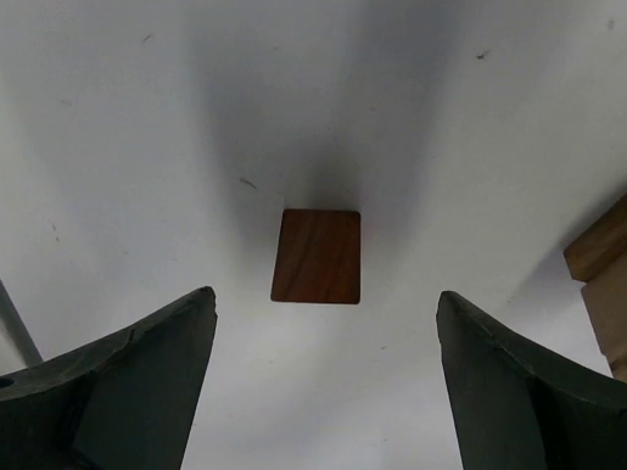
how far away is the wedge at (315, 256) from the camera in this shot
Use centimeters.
About 16.8 cm.
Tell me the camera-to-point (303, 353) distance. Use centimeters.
About 27.7 cm.
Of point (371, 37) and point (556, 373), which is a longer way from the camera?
Point (371, 37).
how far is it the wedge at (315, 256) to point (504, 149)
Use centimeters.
About 7.3 cm.
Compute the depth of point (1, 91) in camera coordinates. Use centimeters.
About 15.2 cm.
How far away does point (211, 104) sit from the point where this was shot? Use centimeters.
About 15.0 cm.
